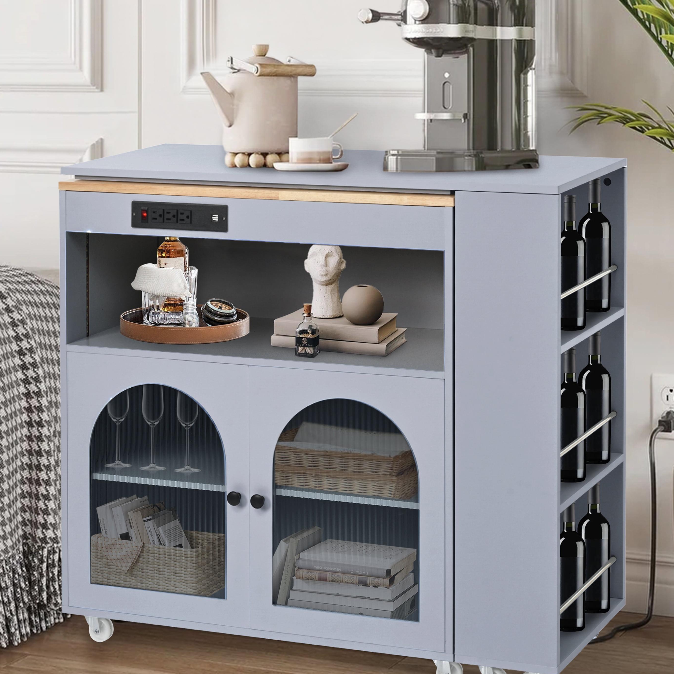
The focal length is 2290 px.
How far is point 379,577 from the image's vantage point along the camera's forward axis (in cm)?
375

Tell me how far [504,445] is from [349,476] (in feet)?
1.13

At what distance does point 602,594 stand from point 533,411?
72cm

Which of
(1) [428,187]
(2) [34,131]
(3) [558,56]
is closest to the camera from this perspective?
(1) [428,187]

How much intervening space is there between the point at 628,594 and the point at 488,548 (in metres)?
1.02

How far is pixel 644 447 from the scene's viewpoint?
14.7ft

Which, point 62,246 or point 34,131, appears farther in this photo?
point 34,131

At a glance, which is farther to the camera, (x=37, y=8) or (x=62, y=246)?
(x=37, y=8)

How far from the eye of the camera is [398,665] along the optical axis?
3.99m

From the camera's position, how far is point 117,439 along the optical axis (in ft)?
13.0

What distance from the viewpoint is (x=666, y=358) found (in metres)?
4.38

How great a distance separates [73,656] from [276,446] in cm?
62

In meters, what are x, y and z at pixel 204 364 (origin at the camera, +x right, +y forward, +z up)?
(-0.22, 3.81, -0.04)

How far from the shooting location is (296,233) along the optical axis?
3.64 m

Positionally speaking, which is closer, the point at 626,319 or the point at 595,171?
the point at 595,171

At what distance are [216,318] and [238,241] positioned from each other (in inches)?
23.2

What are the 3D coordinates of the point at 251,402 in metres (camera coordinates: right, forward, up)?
(-0.14, 3.78, -0.11)

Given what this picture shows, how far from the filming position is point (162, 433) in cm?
392

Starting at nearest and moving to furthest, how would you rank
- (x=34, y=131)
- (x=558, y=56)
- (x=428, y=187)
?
(x=428, y=187) → (x=558, y=56) → (x=34, y=131)

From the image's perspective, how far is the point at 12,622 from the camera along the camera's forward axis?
410 cm

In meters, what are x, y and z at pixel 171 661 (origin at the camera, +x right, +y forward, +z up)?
(-0.29, 4.05, -0.57)

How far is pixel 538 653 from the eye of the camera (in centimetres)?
358

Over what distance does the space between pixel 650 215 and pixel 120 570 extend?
3.93ft
